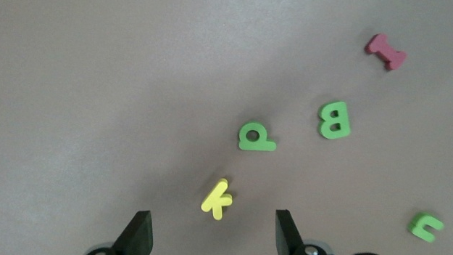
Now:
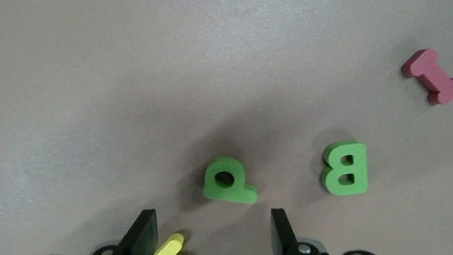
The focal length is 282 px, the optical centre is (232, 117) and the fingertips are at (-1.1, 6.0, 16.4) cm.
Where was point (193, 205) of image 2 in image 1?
[233, 156]
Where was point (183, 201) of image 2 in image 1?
[224, 155]
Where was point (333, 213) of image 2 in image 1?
[329, 152]
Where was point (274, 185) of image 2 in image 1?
[287, 137]
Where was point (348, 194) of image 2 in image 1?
[337, 137]
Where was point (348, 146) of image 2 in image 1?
[334, 104]
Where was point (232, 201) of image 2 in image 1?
[260, 150]
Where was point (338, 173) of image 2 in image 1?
[329, 124]
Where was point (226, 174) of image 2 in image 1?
[254, 132]
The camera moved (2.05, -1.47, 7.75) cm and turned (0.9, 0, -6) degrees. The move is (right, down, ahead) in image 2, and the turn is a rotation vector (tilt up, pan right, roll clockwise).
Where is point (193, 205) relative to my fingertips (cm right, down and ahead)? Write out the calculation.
Same point in image 1: (233, 156)
Lens distortion: small
Without the rotation = (233, 156) rotated by (-0.9, 0, 6) degrees = (229, 160)
Shift in y = 160 - 205 = -45 px
Pixels from centre = 160 - 117 = 43 px
Depth = (focal length · move down - pixels from centre · move ahead) / shift = (282 · (-1.47) - 43 · 7.75) / (-45) = (-414.54 - 333.25) / (-45) = -747.79 / (-45) = 16.6 cm
Right of the camera = (x - centre x) · depth / focal length = (193 - 232) · 16.6 / 282 = -2.3 cm
Down from the camera = (y - centre y) · depth / focal length = (205 - 117) · 16.6 / 282 = 5.2 cm
From the fingertips = (right, down, depth) - fingertips = (-2.3, 5.2, 16.6) - (-1.1, 6.0, 16.4) = (-1.2, -0.8, 0.2) cm
Would closing now pinch that exact spot? yes
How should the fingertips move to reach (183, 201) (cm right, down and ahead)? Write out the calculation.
Same point in image 1: (224, 155)
Lens distortion: small
Without the rotation = (224, 155) rotated by (-0.9, 0, 6) degrees = (220, 158)
Shift in y = 158 - 201 = -43 px
Pixels from centre = 158 - 117 = 41 px
Depth = (focal length · move down - pixels from centre · move ahead) / shift = (282 · (-1.47) - 41 · 7.75) / (-43) = (-414.54 - 317.75) / (-43) = -732.29 / (-43) = 17.0 cm
Right of the camera = (x - centre x) · depth / focal length = (183 - 232) · 17.0 / 282 = -3.0 cm
Down from the camera = (y - centre y) · depth / focal length = (201 - 117) · 17.0 / 282 = 5.1 cm
From the fingertips = (right, down, depth) - fingertips = (-3.0, 5.1, 17.0) - (-1.1, 6.0, 16.4) = (-1.9, -0.9, 0.6) cm
Would closing now pinch that exact spot? maybe
